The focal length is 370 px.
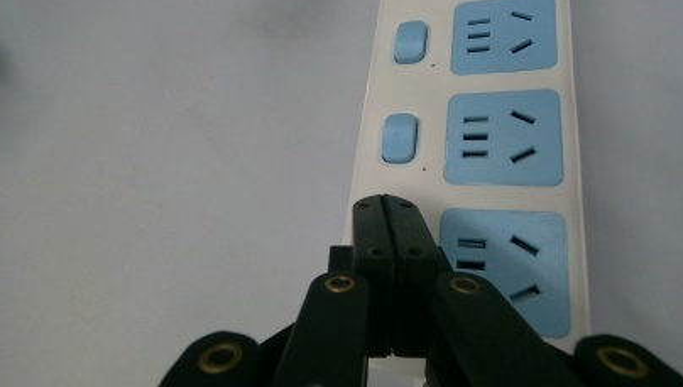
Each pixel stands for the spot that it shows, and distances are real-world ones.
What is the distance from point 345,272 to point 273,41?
0.174 meters

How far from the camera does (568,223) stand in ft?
0.331

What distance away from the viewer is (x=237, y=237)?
6.62 inches

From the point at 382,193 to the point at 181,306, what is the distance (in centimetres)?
10.8

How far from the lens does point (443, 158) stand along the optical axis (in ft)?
0.393

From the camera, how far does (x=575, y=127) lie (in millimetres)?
110

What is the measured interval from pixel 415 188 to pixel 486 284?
0.177ft

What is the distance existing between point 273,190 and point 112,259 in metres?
0.095

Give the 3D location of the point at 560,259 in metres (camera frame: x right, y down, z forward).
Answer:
(0.059, 0.018, 0.098)

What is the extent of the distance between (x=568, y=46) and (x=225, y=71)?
0.560ft

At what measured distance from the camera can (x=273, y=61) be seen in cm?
20.3

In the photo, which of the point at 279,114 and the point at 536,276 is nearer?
the point at 536,276

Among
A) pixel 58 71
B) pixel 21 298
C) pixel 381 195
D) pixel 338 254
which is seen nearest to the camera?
pixel 338 254

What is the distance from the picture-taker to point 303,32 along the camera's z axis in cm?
20.3

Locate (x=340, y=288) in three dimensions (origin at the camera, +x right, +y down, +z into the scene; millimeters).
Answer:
(0, 18, 69)

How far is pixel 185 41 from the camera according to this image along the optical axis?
23.7 cm

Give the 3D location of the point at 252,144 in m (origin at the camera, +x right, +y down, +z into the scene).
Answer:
(-0.045, -0.025, 0.186)

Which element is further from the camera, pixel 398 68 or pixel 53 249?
pixel 53 249

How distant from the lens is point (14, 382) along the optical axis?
0.181 m

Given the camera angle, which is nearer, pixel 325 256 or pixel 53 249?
pixel 325 256

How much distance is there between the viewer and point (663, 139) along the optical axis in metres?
0.127

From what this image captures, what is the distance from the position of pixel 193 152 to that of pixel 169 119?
34 mm

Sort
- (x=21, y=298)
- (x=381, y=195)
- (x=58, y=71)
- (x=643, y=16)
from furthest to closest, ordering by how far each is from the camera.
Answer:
(x=58, y=71) → (x=21, y=298) → (x=643, y=16) → (x=381, y=195)
